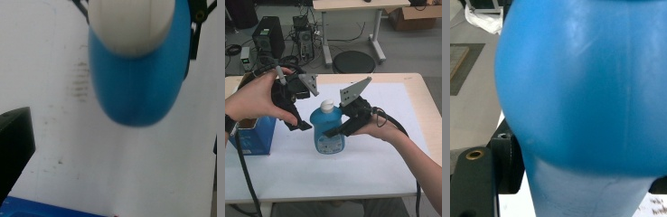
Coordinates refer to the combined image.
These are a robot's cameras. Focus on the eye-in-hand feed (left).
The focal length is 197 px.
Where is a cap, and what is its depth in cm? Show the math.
Position in the image: (131, 23)
Edges: (92, 28), (169, 28)
Size in pixels = 169 - 92 = 77 px
Actual size ≈ 3.1 cm
Distance = focal length * actual size / size in pixels = 197 * 3.1 / 77 = 7.9 cm
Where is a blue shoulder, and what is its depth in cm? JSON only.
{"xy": [138, 85], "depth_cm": 9.7}
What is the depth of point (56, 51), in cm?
36.7
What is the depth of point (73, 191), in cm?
34.4
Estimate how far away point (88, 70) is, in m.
0.355
